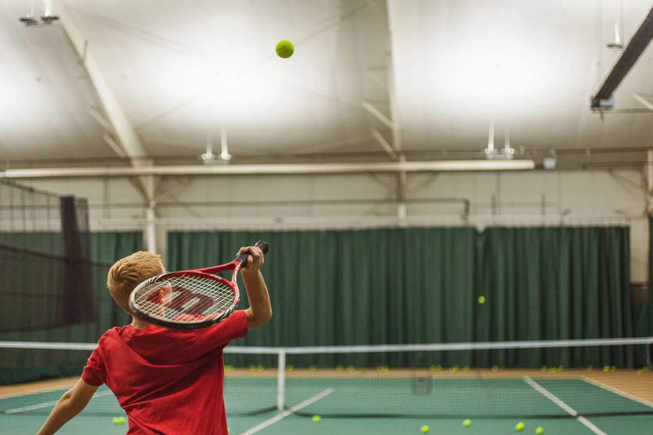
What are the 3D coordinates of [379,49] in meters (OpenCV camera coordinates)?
(0.96, -3.05, 12.53)

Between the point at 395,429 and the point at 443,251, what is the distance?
8955 mm

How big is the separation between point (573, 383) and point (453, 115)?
571cm

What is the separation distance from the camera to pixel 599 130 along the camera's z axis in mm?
14567

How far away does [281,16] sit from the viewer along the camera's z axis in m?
11.7

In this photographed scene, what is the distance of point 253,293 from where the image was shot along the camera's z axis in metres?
2.03

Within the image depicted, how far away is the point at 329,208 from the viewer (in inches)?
654

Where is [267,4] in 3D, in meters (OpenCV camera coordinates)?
(-0.98, -3.53, 11.43)

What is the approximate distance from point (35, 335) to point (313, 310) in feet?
20.1

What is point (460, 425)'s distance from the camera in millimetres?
7488

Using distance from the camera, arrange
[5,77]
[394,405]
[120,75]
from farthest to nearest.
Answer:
[120,75] → [394,405] → [5,77]

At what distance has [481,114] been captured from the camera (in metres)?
14.0

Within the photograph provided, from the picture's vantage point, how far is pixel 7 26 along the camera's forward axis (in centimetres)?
448

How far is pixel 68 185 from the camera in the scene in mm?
13466

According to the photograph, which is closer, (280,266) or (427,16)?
(427,16)

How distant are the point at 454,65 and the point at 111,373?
37.2 ft

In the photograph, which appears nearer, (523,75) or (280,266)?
(523,75)

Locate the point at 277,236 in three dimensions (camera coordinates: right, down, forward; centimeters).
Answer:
(-118, 45, 1640)

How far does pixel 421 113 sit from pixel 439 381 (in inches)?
211

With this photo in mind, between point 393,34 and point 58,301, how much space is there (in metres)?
7.11

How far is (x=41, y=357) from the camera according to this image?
41.2 feet

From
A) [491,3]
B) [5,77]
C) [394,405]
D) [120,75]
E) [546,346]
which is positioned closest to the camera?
[5,77]

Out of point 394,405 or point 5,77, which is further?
point 394,405
